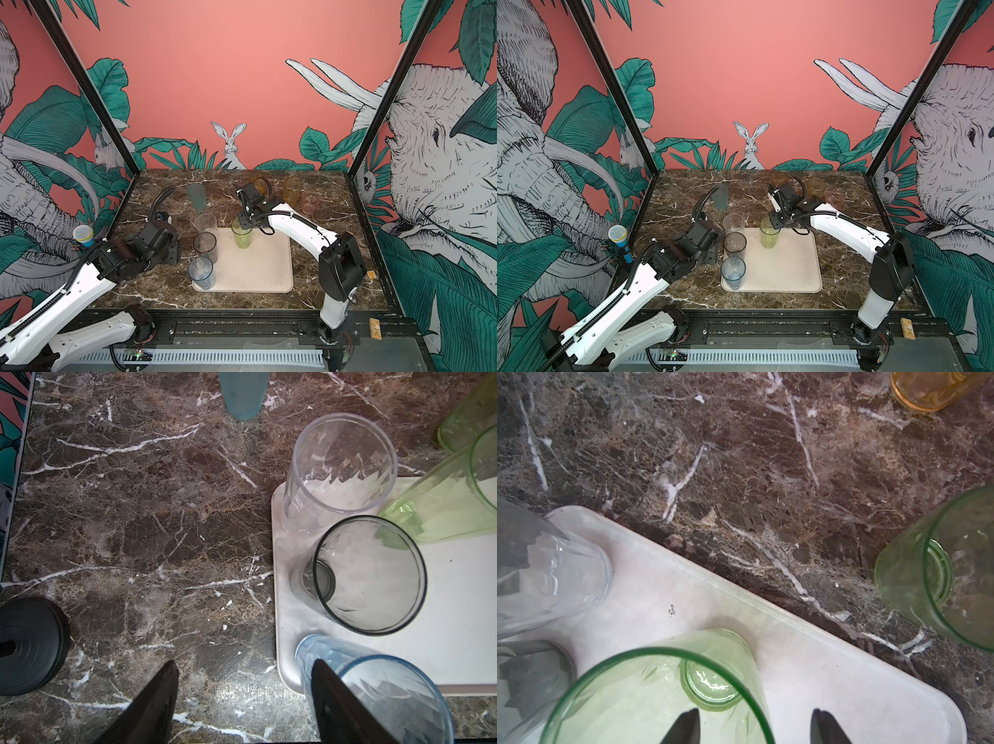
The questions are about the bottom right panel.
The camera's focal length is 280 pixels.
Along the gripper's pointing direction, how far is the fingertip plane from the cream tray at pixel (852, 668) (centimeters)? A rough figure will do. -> Something like 11cm.
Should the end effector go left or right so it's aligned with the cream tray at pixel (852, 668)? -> Right.
